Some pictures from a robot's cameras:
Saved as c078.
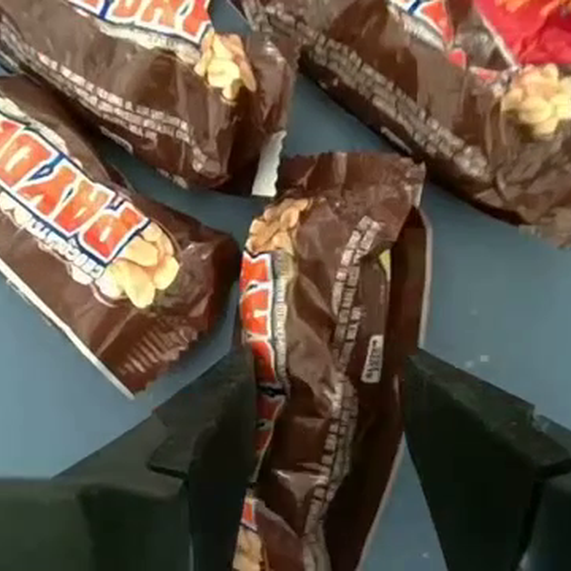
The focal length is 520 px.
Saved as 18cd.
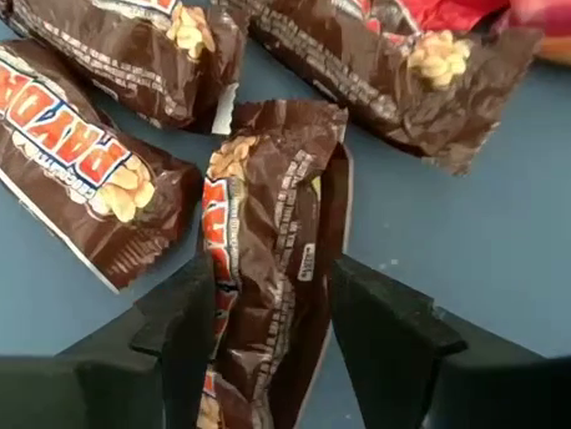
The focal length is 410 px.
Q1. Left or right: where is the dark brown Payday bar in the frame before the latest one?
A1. Left

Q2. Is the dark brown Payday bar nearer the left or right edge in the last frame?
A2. Left

